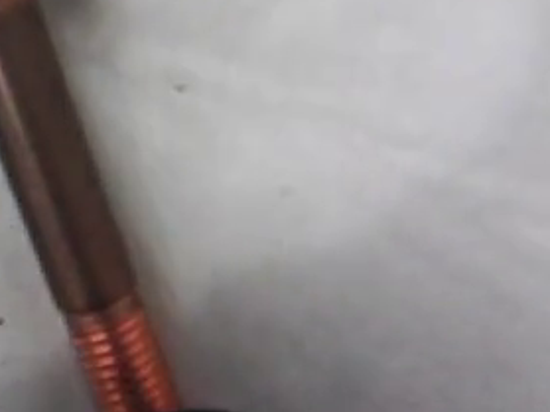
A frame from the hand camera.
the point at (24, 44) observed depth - 9.9 cm
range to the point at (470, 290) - 11.8 cm
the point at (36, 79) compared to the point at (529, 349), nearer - the point at (36, 79)
